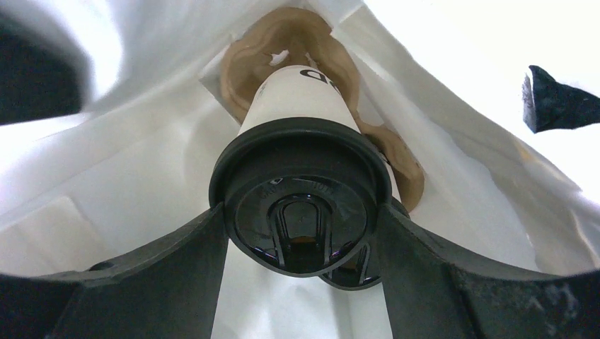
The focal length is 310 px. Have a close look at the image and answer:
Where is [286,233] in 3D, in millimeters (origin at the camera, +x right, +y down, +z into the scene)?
(-8, 29, 148)

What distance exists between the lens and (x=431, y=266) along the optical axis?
8.1cm

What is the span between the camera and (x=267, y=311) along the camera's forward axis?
1.035ft

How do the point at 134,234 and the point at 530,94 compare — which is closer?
the point at 134,234

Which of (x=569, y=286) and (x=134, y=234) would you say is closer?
(x=569, y=286)

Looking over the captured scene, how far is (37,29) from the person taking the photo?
0.052m

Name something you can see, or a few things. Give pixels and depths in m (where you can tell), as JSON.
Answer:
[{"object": "brown pulp carrier", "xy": [290, 35]}, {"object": "black lid", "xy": [301, 191], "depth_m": 0.131}, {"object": "white paper coffee cup", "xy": [301, 106]}]

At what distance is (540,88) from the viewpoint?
503 millimetres

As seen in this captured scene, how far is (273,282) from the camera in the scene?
12.56 inches

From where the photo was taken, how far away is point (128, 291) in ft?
0.208

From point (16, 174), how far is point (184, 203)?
0.407 feet

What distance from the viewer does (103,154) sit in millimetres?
260

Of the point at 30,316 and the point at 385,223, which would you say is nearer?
the point at 30,316

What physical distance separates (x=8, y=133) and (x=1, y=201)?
52 mm

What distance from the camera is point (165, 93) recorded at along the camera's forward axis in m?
0.283

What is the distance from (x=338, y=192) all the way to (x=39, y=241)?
250 millimetres

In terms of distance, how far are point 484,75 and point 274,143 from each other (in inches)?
19.17

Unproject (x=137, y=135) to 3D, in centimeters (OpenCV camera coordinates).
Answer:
(-14.8, -3.3, 27.2)
